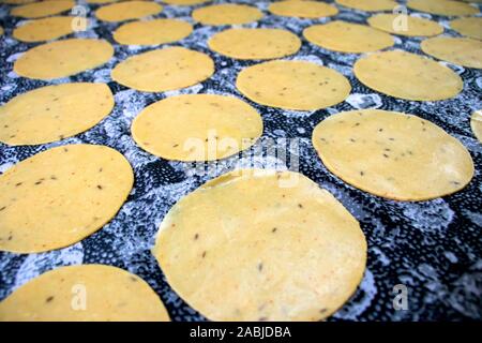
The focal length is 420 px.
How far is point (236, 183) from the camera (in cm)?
36.1
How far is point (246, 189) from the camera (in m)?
0.356
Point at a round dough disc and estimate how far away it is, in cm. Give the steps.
Location: (261, 249)
Endpoints: (156, 240), (364, 255)
Size in the image = sqrt((364 - 156)^2 + (255 - 240)^2) = 209 px
True size ≈ 15.5 cm
Distance = focal length * true size / size in the image = 420 * 15.5 / 209 = 31.1 cm
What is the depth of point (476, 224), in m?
0.328
